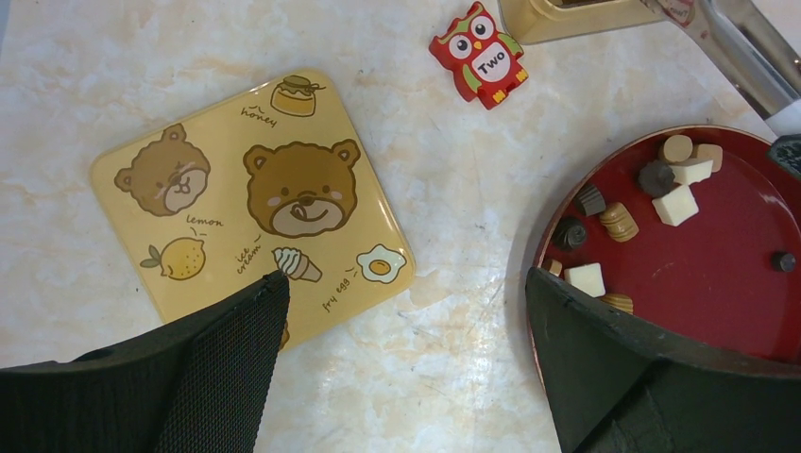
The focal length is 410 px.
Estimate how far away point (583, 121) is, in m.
0.343
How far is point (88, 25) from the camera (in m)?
0.283
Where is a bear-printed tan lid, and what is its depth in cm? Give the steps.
Pixel: (240, 195)
Endpoints: (139, 276), (373, 171)
Apparent size = sqrt((373 - 139)^2 + (276 - 171)^2) = 256 px
True size: about 18.0 cm
Depth = focal length * true size / apparent size = 410 * 18.0 / 256 = 28.8 cm
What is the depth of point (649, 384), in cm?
7.3
